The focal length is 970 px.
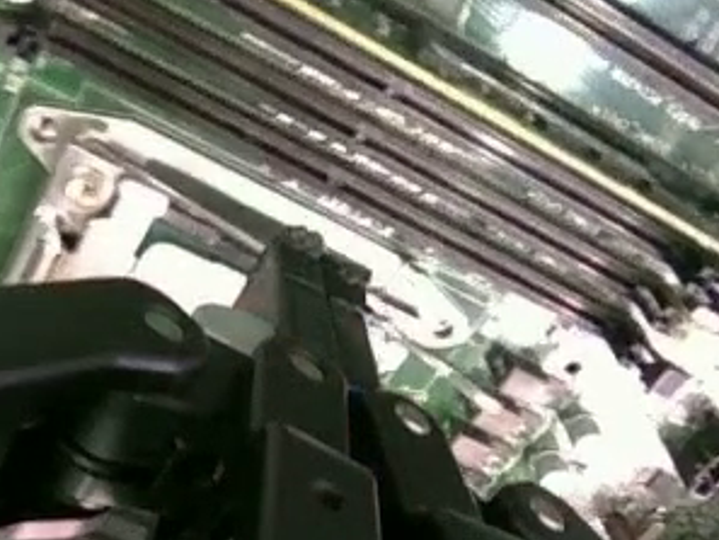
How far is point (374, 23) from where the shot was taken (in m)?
0.176

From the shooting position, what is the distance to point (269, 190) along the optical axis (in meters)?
0.192

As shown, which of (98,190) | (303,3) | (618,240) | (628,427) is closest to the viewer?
(303,3)

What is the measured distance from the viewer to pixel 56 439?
0.103 metres

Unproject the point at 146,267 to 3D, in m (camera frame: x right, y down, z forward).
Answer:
(-0.043, 0.000, 0.191)

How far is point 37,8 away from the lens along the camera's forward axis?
0.162 m

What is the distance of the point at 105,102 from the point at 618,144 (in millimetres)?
98

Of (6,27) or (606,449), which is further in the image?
(606,449)

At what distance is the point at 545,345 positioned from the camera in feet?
0.720

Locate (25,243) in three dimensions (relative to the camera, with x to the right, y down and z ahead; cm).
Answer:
(-6.8, -0.6, 19.0)

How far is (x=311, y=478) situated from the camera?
9.2 centimetres

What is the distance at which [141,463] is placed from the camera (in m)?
0.105

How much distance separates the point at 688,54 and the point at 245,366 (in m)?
0.105

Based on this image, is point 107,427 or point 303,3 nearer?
point 107,427

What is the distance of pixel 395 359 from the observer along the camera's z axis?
213 millimetres

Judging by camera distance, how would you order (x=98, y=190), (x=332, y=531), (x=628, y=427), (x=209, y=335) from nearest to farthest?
(x=332, y=531) → (x=209, y=335) → (x=98, y=190) → (x=628, y=427)

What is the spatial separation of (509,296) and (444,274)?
0.016 meters

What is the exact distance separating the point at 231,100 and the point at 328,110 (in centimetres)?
1.8

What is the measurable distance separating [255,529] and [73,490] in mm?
31

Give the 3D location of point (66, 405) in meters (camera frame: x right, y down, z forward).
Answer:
(-0.031, 0.014, 0.098)

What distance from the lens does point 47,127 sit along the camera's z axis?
0.184 m

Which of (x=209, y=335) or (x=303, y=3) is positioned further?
(x=303, y=3)
